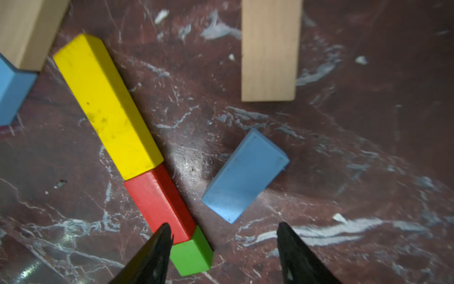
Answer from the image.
**fingertips to the small blue block at pixel (257, 161), forward component along the gripper's pointing direction only (inches)? Round it.**
1 in

**Report the distance the red block at pixel (152, 188) lies ahead of the fingertips along the gripper's heading. Report lengths in inches. Round it.**
1 in

**what correction lines the end effector up with the plain wooden bar at pixel (272, 18)? horizontal and vertical
Report lengths in inches. Round it.**
right 1 in, up 4 in

**Tell me how far the end effector's fingertips are from the yellow bar at pixel (84, 62). Report lengths in inches. Round it.**
5 in

**how far up or down should you move the gripper, in its own frame, to line up on the green cube (inches)? Round it.**
down 2 in

**In camera terms, does the TCP go up or down to point at the small blue block at pixel (257, 161)?**
up

**what in-plane offset gets the end effector aligned with the red block at pixel (152, 188) in the wrist cam view
Report lengths in inches. Round it.**
left 2 in, up 0 in

